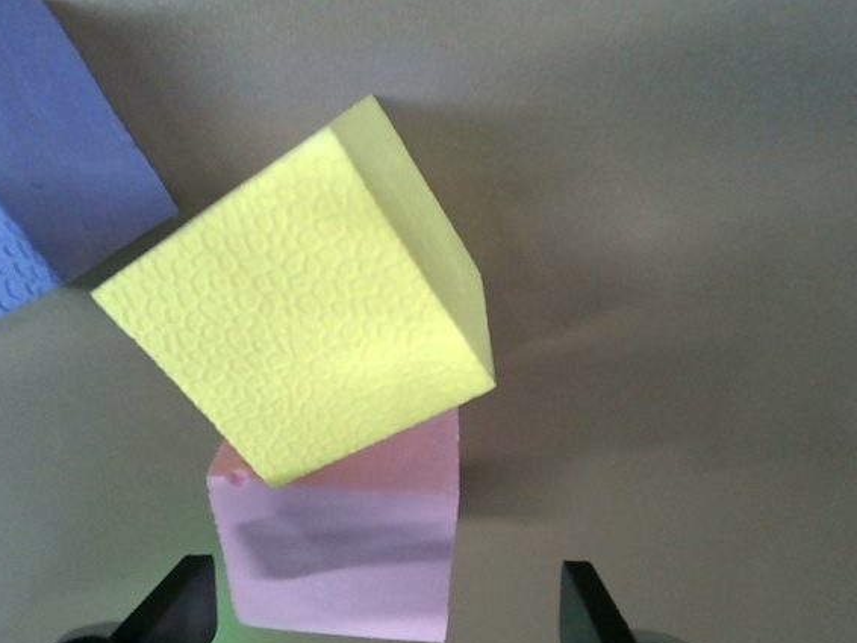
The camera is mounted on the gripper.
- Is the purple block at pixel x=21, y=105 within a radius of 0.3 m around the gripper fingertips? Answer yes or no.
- yes
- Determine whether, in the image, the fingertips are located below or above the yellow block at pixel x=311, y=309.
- below
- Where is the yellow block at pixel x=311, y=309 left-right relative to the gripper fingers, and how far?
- left 0.012 m
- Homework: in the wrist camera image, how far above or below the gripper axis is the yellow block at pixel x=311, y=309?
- up 0.078 m
